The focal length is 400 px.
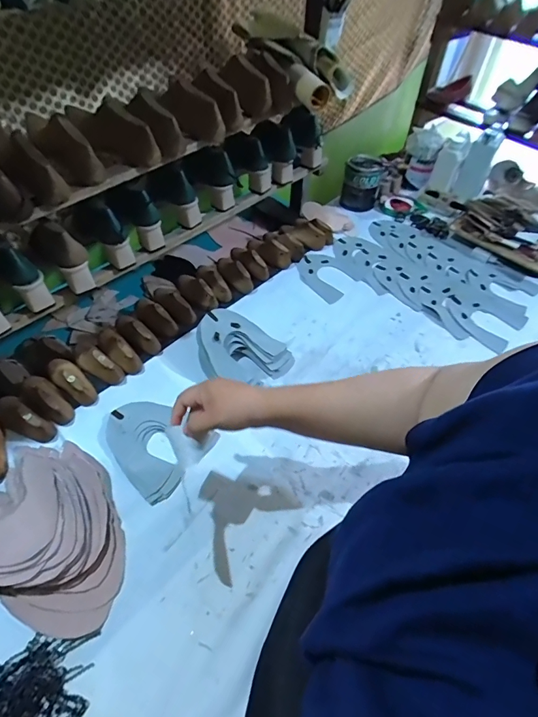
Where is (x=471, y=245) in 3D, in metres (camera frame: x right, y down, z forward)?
(0.548, -0.305, 1.072)

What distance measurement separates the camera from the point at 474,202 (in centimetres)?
110.7

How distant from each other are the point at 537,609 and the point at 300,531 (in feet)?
1.591

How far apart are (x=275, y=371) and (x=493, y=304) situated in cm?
57.3

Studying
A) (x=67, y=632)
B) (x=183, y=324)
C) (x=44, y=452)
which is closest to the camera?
(x=67, y=632)

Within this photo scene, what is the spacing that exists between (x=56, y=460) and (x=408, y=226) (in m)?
1.057

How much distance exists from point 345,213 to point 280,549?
37.34 inches

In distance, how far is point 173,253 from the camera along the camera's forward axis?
1.235m

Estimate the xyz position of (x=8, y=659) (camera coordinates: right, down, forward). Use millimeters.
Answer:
(-352, 407, 535)

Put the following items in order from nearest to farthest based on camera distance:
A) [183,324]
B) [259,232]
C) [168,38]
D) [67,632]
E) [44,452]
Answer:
1. [67,632]
2. [44,452]
3. [183,324]
4. [168,38]
5. [259,232]

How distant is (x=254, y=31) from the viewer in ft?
3.346

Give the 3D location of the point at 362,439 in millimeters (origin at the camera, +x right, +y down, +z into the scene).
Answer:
(120, 104, 507)

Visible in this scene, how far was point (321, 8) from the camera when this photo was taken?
91.1cm

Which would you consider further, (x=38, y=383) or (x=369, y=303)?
(x=369, y=303)

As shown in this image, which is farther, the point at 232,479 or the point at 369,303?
the point at 369,303

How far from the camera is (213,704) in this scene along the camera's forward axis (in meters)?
0.513

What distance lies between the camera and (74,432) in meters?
0.731

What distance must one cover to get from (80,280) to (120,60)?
0.567 meters

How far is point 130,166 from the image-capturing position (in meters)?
0.773

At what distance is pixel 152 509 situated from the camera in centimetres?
65.6

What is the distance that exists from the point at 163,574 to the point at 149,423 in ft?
0.842

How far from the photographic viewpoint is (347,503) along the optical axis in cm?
66.7
